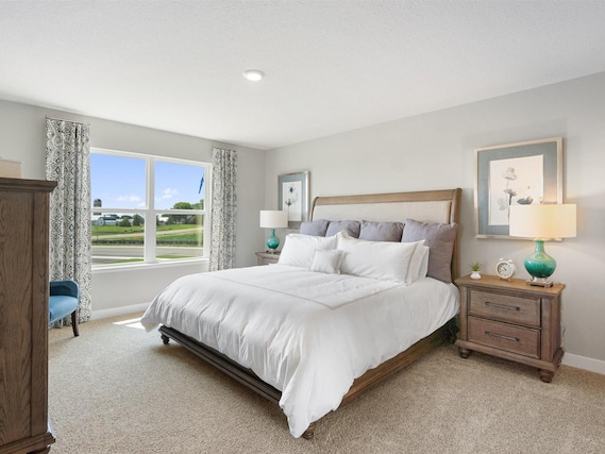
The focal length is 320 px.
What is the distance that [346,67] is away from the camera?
2673 millimetres

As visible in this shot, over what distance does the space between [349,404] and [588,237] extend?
249cm

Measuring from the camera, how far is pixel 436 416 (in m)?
2.17

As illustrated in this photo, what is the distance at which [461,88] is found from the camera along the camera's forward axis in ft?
10.3

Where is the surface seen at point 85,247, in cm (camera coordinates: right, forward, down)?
(-261, 378, 24)

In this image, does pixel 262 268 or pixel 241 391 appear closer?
pixel 241 391

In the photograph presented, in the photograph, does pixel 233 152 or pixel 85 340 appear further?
pixel 233 152

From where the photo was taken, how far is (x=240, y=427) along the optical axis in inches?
78.7

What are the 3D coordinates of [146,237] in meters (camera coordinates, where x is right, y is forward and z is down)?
(-2.25, 4.57, 0.15)

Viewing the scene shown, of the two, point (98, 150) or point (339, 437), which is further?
point (98, 150)

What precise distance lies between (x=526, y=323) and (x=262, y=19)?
3.04 m

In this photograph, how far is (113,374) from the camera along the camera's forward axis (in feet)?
8.53

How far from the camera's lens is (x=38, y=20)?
1.97 m

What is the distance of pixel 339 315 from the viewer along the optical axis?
2.14 m

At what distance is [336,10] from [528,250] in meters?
2.76

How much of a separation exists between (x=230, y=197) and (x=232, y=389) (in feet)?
11.0

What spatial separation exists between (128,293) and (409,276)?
3608 mm

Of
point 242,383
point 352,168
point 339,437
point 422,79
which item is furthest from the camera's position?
point 352,168

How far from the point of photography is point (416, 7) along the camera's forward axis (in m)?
1.94

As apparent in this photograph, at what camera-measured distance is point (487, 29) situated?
7.15 feet

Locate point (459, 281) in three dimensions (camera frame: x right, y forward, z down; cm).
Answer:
(147, 311, 51)

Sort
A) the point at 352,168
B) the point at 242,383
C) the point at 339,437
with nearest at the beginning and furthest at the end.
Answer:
the point at 339,437
the point at 242,383
the point at 352,168

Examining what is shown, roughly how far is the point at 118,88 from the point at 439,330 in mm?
3901
